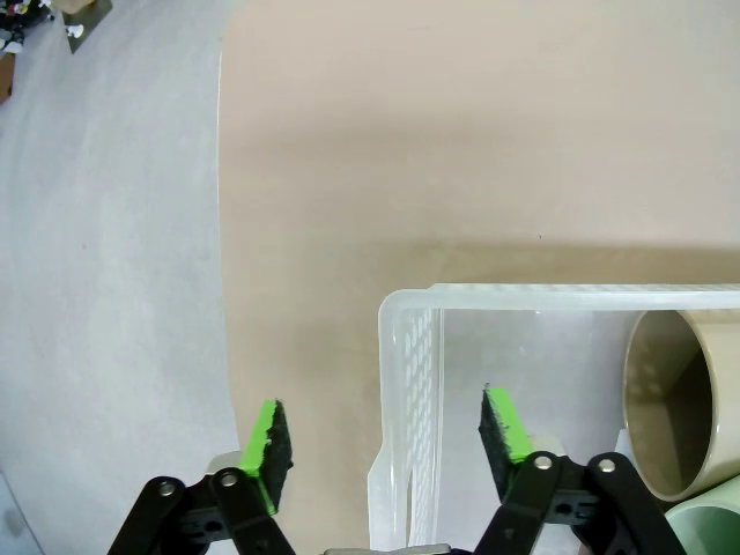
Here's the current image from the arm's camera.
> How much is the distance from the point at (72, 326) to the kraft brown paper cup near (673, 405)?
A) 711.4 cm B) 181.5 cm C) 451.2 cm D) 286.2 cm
B
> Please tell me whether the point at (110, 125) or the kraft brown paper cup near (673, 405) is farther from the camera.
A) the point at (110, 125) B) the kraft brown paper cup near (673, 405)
A
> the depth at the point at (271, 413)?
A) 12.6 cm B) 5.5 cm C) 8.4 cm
A
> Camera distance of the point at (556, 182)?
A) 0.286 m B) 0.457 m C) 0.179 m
C
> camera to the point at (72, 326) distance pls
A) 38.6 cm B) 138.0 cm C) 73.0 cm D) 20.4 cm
B
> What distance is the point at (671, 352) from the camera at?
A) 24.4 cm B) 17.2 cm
B
